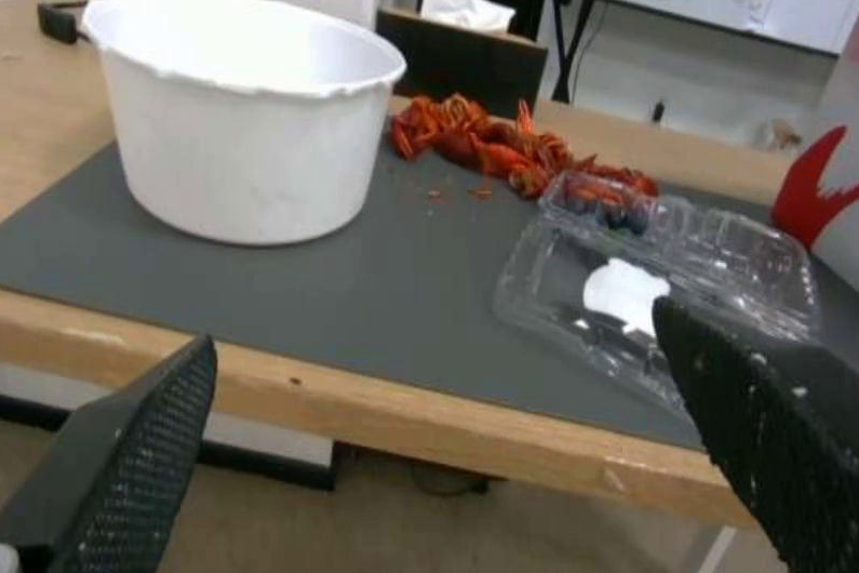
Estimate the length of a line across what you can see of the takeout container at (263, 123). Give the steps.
Physical span ≈ 17.9 cm
Endpoints: (109, 97), (378, 143)
Span in the image = sqrt((378 - 109)^2 + (143 - 97)^2) = 273 px
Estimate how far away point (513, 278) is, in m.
0.357
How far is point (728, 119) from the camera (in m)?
2.802
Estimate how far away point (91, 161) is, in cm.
40.7
